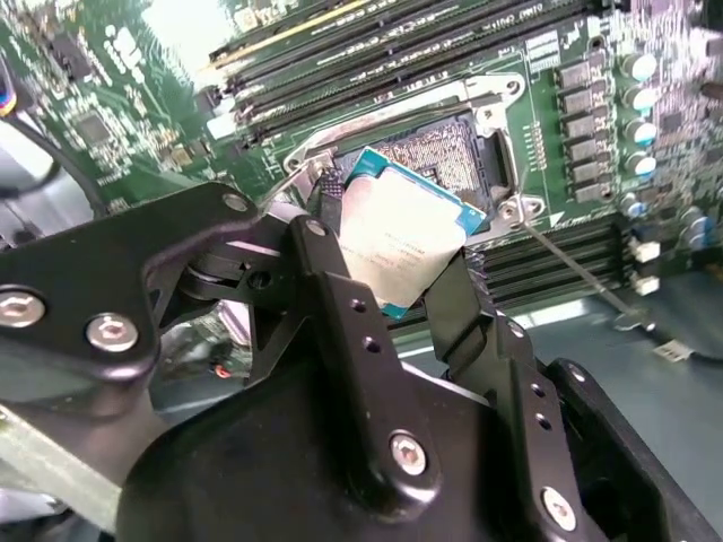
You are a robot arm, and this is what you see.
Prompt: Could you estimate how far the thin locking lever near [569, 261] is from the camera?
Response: Approximately 218 millimetres.

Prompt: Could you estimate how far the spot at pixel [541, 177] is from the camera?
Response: Approximately 195 millimetres.

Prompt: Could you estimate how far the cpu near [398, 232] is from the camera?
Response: Approximately 145 millimetres.

